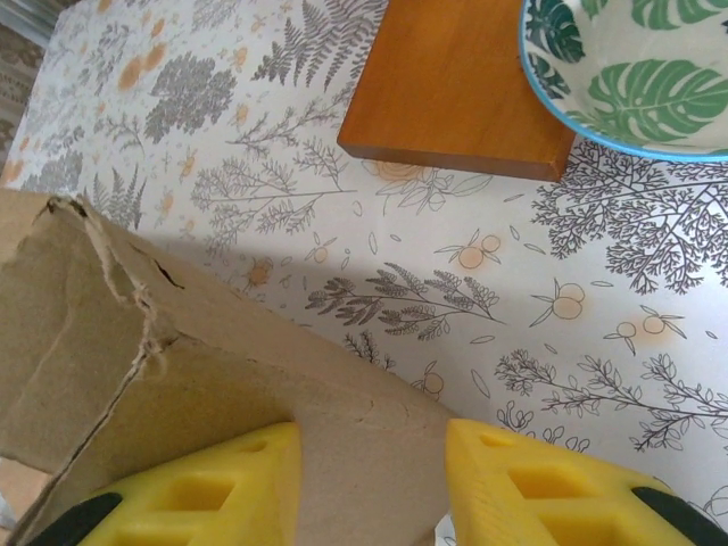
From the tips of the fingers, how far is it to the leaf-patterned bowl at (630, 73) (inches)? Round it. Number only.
7
